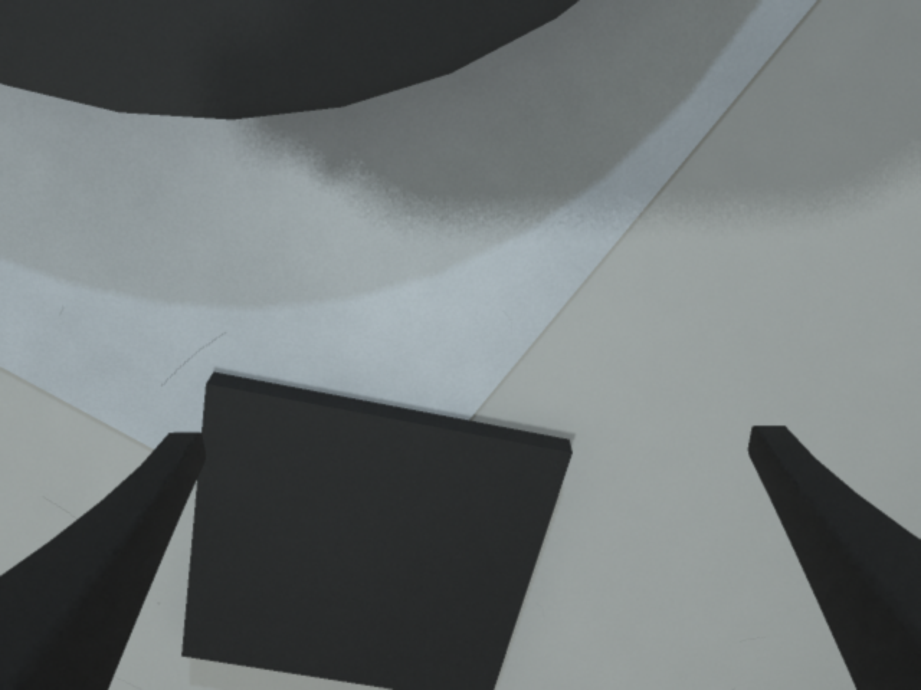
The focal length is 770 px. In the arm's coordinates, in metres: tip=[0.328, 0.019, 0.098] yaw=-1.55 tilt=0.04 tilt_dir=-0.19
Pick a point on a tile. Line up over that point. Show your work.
Tile: pixel (363, 536)
Spot straight below the gripper: (470, 259)
Offset right in the image ~ -0.030 m
Offset up in the image ~ -0.075 m
Image right, in the arm's axes = (cos(yaw), sin(yaw)) = (cos(-1.55), sin(-1.55)) = (0.021, -1.000)
Image up, in the arm's axes = (-sin(yaw), cos(yaw)) = (1.000, 0.021)
Move = offset right * image right + offset up * image up = -0.030 * (0.021, -1.000) + (-0.075) * (1.000, 0.021) = (-0.076, 0.028) m
New position = tip + move = (0.328, 0.019) + (-0.076, 0.028) = (0.252, 0.047) m
Distance to move = sqrt((-0.076)**2 + 0.028**2) = 0.081 m
Lined up before moving (within 0.02 m)? 0.081 >= 0.02, so no
